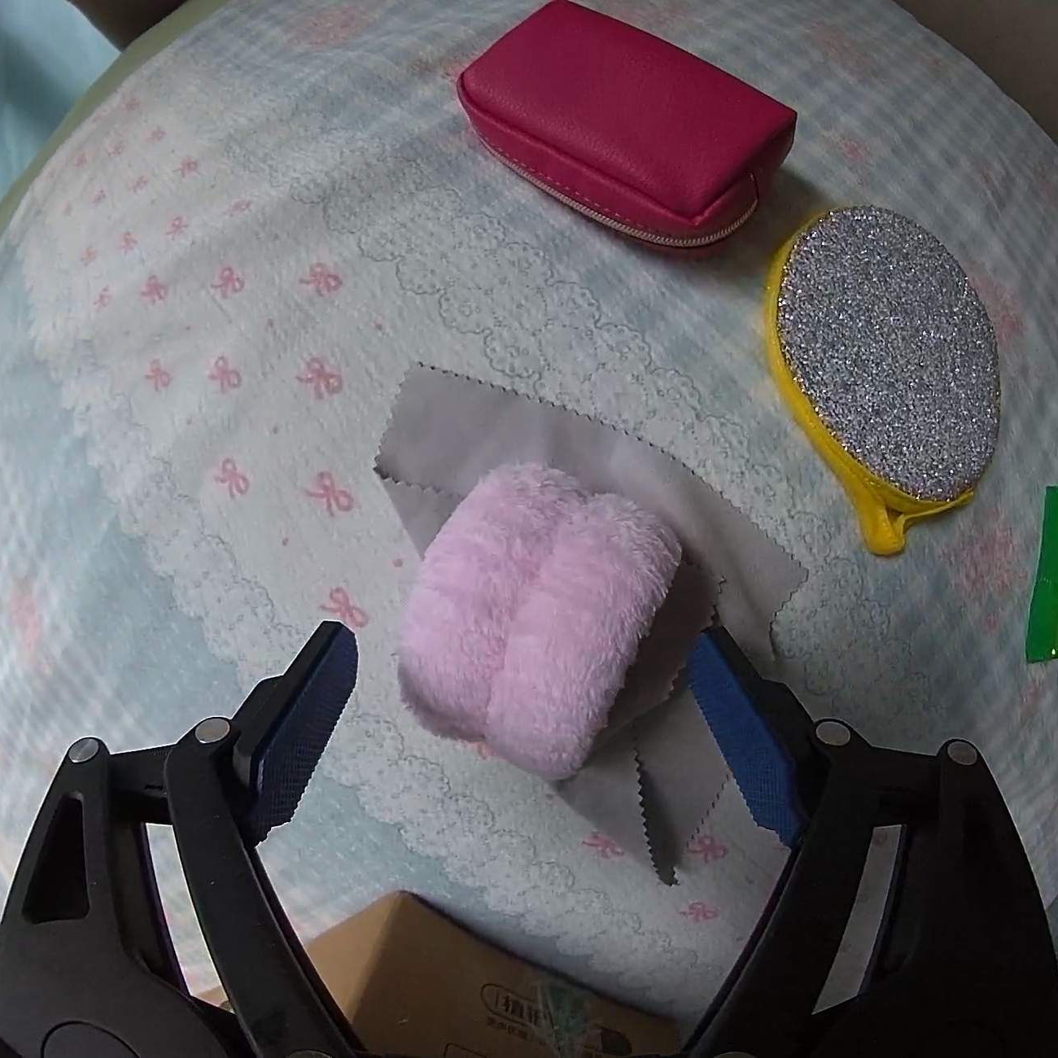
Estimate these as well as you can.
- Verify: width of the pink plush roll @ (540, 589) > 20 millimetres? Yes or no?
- yes
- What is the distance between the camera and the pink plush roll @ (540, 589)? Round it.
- 10 centimetres
